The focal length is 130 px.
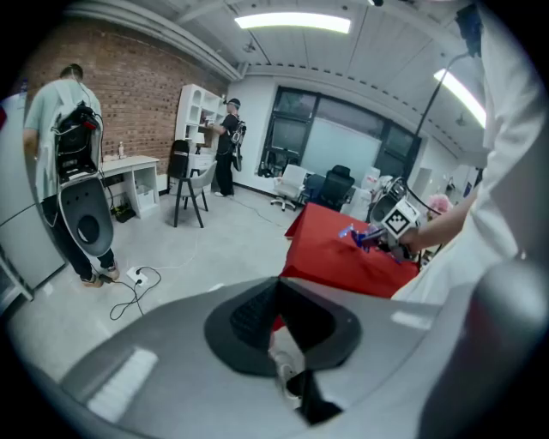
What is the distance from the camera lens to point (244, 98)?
7.546 ft

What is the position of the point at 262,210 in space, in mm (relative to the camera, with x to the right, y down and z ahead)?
(-260, -42, 2351)

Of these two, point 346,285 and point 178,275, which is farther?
point 178,275

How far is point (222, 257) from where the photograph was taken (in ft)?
3.957

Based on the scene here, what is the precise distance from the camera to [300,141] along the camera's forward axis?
2774 mm

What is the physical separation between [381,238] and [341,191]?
1.962 m

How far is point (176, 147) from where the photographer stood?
1714 millimetres

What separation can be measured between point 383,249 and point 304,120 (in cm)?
310.3

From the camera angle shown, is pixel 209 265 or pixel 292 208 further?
pixel 292 208

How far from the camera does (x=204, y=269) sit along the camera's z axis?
1.023 meters

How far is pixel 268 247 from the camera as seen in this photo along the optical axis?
5.020 ft

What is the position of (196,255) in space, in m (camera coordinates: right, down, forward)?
(-0.795, 0.422, 1.128)

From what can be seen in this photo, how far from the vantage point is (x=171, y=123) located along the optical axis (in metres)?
1.549

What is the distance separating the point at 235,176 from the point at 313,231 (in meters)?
2.996

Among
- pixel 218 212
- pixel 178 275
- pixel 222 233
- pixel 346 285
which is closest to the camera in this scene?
pixel 346 285

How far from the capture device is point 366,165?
8.333ft

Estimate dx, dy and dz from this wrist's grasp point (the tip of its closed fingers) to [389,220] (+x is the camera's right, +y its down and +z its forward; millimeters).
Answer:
(299, -31, 176)

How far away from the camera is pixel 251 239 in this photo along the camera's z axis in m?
1.571

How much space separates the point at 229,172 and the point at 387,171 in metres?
3.533

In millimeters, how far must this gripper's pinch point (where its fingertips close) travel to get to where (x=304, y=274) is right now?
244

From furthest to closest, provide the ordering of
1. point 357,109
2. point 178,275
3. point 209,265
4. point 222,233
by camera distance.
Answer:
point 357,109
point 222,233
point 209,265
point 178,275

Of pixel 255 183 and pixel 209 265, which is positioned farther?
pixel 255 183

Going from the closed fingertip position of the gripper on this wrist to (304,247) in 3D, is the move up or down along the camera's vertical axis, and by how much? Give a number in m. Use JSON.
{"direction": "down", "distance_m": 0.061}

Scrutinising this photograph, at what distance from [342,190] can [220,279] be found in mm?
2148

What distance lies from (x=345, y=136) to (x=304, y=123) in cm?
97.7

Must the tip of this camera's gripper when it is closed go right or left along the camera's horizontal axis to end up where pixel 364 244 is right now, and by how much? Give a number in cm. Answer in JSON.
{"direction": "right", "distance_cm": 29.4}

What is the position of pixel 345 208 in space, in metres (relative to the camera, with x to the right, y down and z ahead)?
(1.575, -0.090, 2.747)
